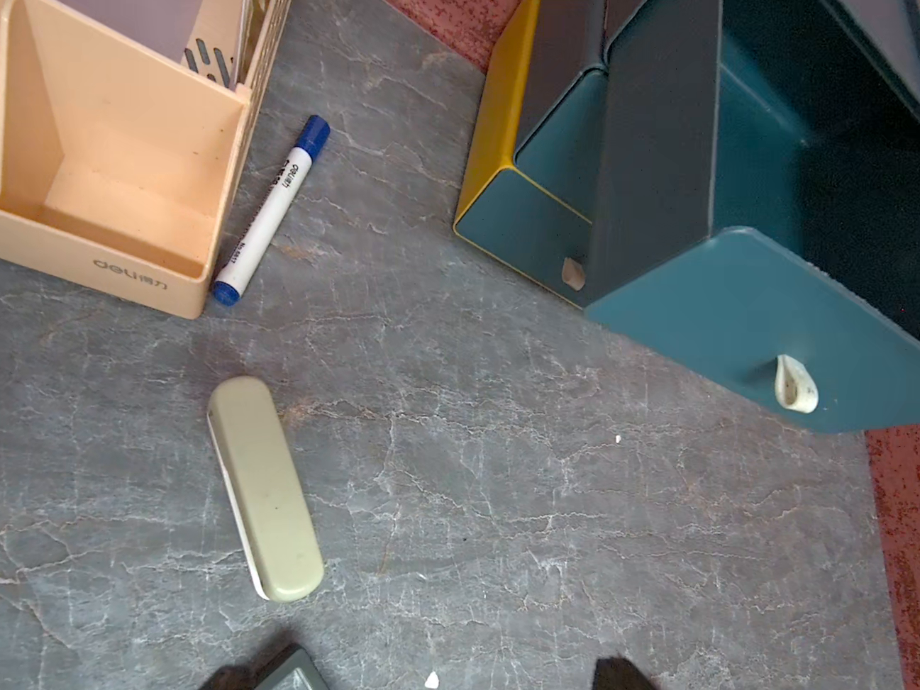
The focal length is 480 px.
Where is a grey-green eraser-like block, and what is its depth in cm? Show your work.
Location: (270, 510)
Edges: (232, 378), (296, 599)
Apparent span = sqrt((296 - 232)^2 + (599 - 378)^2) = 230 px
Actual span ≈ 10.4 cm
Distance = focal length * actual span / apparent span = 480 * 10.4 / 230 = 21.7 cm
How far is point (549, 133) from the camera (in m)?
0.284
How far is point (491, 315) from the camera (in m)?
0.375
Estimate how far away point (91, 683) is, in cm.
21.1
